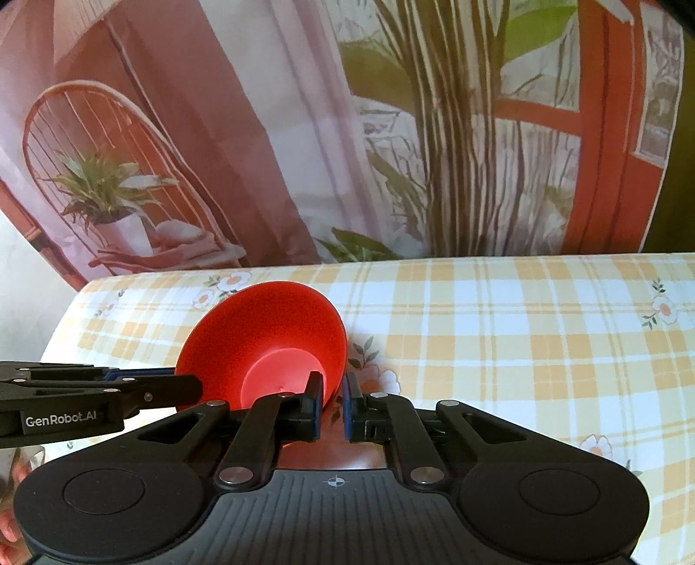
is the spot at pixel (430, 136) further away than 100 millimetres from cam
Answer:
yes
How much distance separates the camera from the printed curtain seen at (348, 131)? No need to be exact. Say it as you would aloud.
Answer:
two hundred sixty-one millimetres
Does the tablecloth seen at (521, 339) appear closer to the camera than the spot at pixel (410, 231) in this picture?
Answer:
yes
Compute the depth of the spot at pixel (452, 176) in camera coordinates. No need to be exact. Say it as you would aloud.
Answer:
two hundred sixty-seven millimetres
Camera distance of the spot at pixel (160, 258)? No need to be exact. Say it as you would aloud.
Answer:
four hundred ninety-two millimetres
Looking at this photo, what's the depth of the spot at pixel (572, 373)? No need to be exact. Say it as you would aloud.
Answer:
one hundred seventy-six millimetres
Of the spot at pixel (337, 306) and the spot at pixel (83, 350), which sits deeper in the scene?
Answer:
the spot at pixel (83, 350)
